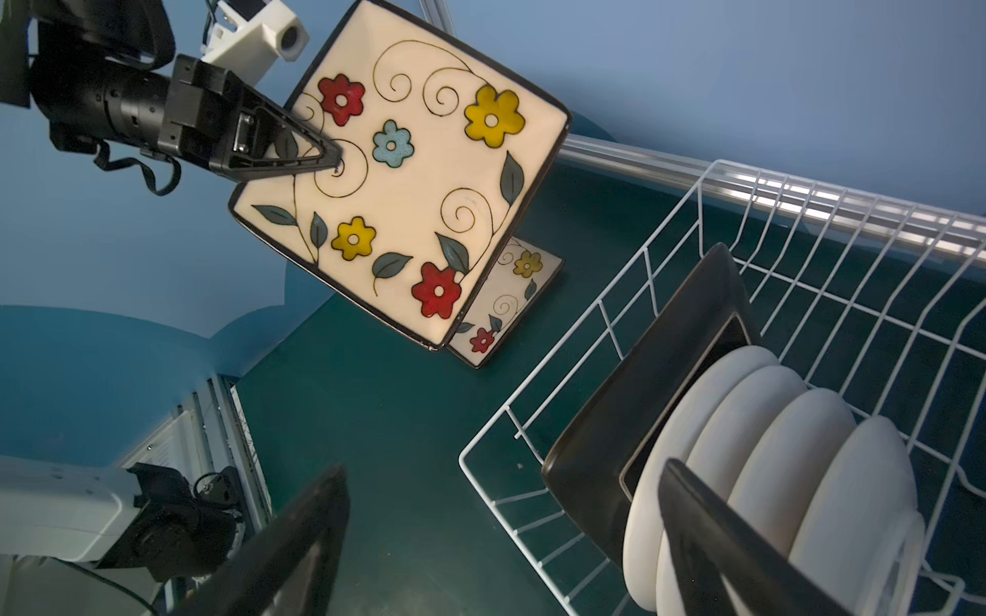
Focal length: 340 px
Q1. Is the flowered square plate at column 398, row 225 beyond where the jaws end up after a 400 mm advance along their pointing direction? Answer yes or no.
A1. No

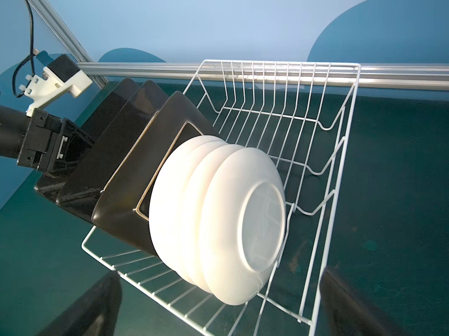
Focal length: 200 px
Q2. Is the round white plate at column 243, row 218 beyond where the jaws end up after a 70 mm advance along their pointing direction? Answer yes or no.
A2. Yes

